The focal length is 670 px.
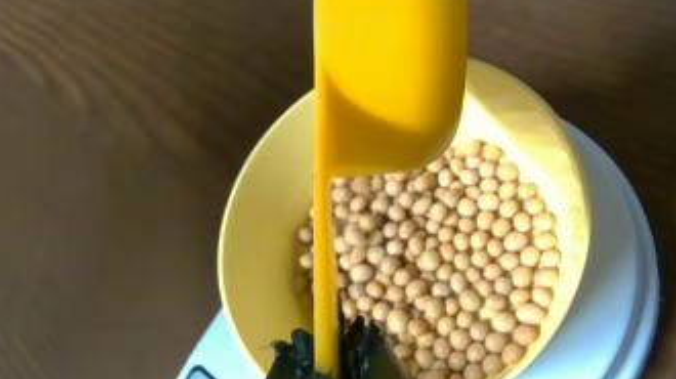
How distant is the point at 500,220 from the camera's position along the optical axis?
0.749 ft

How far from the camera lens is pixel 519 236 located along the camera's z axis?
8.82 inches

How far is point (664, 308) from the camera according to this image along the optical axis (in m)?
0.239

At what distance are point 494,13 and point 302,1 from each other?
11.7 cm

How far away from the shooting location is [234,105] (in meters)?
0.371

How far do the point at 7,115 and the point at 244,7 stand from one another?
0.198m

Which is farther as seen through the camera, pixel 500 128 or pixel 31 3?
pixel 31 3

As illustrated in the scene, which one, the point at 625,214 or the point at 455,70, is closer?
the point at 455,70

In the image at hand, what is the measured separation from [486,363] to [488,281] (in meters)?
0.026

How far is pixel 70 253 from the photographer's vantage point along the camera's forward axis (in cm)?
38.0

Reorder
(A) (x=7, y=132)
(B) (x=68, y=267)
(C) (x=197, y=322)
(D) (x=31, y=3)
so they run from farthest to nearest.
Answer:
(D) (x=31, y=3), (A) (x=7, y=132), (B) (x=68, y=267), (C) (x=197, y=322)

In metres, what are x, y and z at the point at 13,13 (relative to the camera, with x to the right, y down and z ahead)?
(-0.264, -0.143, 0.522)

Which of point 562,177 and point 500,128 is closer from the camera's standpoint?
point 562,177

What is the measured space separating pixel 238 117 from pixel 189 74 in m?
0.056

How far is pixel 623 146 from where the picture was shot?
268mm

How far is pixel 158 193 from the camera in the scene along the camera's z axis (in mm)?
369

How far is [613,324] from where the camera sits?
210 millimetres

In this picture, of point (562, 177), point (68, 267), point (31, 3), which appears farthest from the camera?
point (31, 3)

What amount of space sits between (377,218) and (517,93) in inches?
2.80

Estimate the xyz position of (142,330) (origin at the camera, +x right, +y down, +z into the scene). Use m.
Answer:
(-0.099, 0.071, 0.335)

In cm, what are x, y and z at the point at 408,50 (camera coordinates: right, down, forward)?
(1.3, -2.5, 12.0)

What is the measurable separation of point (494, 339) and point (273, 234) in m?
0.084

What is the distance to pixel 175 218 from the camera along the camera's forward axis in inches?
14.02
